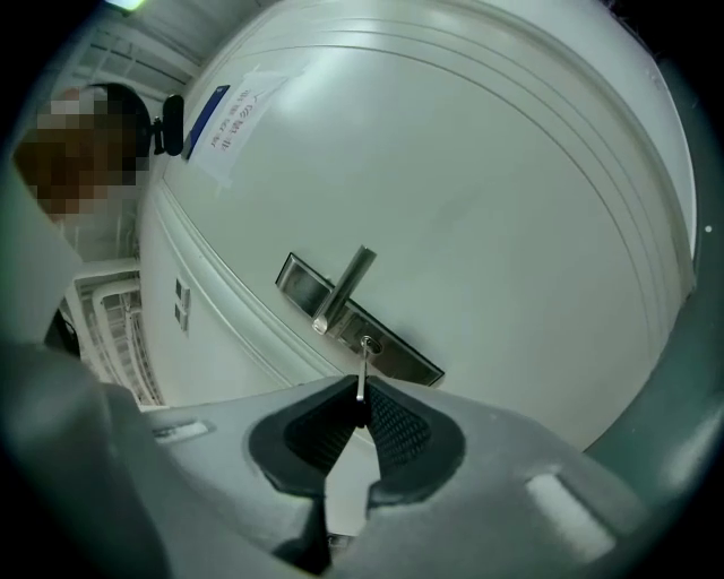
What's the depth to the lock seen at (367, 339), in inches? 10.2
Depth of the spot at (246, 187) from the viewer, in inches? 10.7
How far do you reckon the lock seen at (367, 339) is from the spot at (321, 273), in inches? 5.0
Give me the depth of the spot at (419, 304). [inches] 9.4
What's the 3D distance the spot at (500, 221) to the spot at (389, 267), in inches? 6.8
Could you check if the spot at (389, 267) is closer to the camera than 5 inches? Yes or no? no
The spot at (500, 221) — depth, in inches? 7.5
